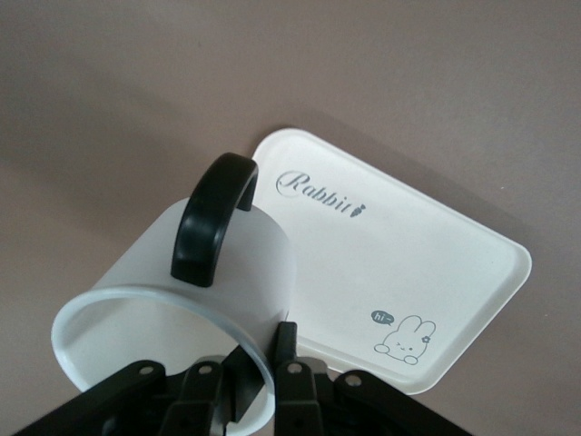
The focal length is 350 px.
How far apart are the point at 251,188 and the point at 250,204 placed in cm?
1.2

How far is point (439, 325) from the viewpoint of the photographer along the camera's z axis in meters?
0.393

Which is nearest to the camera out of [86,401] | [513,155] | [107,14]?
[86,401]

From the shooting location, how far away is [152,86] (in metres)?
0.291

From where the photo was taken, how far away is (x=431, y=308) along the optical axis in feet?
1.260

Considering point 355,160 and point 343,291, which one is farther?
point 343,291

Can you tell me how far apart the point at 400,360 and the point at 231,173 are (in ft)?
1.225

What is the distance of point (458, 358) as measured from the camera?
16.33 inches

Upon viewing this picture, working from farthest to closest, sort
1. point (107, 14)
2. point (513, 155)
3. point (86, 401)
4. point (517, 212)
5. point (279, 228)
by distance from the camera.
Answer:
point (517, 212) > point (513, 155) > point (107, 14) > point (279, 228) > point (86, 401)

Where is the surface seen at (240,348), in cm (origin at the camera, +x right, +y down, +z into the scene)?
(-2.0, 4.7, 13.1)

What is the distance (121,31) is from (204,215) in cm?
24.7

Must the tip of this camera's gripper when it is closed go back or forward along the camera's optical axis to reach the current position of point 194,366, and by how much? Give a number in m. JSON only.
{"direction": "back", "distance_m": 0.049}

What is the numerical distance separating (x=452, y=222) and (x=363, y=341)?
165 mm

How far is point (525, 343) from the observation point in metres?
0.410

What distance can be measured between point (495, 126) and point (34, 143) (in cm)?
40.7

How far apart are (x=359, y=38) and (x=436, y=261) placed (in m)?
0.225

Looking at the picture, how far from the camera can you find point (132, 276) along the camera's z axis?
12.2cm

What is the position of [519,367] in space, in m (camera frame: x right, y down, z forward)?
(0.275, 0.177, 0.424)

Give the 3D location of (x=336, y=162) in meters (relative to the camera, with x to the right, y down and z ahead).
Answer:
(0.039, -0.054, 0.318)

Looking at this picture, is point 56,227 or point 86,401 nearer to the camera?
point 86,401

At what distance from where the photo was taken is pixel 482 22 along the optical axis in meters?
0.281

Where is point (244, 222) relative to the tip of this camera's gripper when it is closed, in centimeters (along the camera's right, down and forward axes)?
(-1.2, -6.2, 0.1)

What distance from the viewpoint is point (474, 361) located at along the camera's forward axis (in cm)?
41.7

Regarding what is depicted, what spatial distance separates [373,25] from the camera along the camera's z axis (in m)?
0.279

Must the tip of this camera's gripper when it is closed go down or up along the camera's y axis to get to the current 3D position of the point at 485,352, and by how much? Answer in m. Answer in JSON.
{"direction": "down", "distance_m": 0.093}

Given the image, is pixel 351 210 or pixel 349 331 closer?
pixel 351 210

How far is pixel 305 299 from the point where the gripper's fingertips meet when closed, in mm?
211
